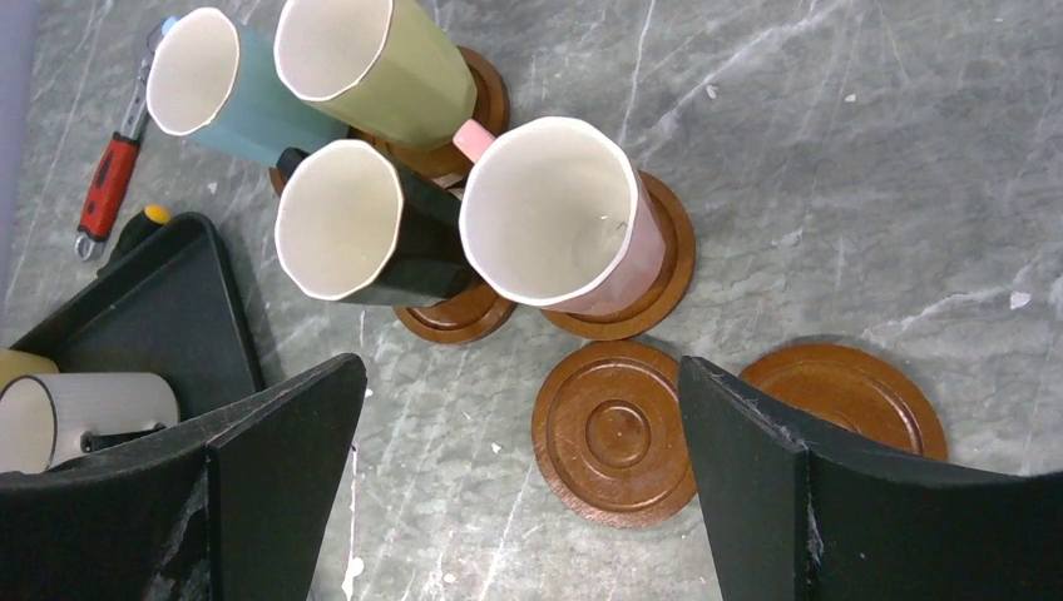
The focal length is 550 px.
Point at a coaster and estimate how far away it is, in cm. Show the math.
Location: (607, 425)
Endpoints: (596, 343), (623, 527)
Span in pixels = √((623 - 596)² + (527 - 343)²) = 186 px
Real span ≈ 10.9 cm
Distance = focal length × real span / span in pixels = 550 × 10.9 / 186 = 32.2 cm
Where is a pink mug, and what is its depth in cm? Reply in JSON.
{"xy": [563, 241], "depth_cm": 32.6}
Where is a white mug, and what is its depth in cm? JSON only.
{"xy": [60, 407], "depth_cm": 39.2}
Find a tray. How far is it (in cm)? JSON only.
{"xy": [153, 319], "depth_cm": 50.6}
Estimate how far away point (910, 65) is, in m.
0.294
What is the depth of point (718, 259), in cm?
32.1
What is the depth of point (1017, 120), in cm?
27.3
